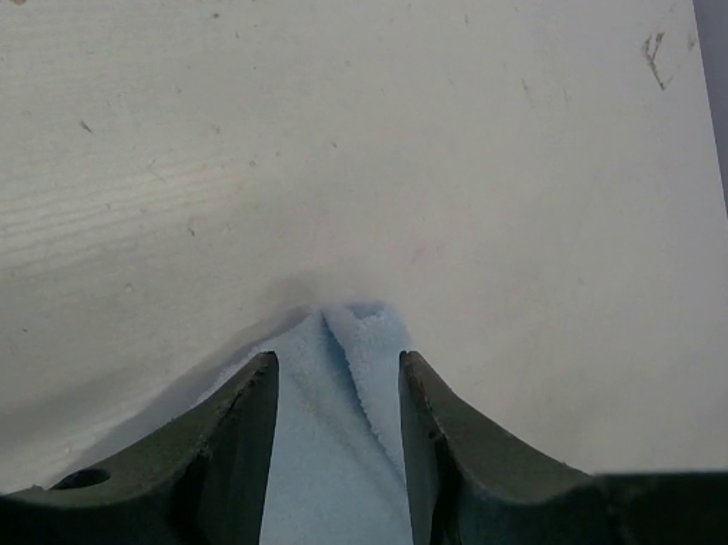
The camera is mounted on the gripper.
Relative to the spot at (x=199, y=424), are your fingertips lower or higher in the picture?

higher

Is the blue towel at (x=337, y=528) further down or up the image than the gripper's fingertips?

down

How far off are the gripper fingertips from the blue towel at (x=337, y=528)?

about 14.7 centimeters

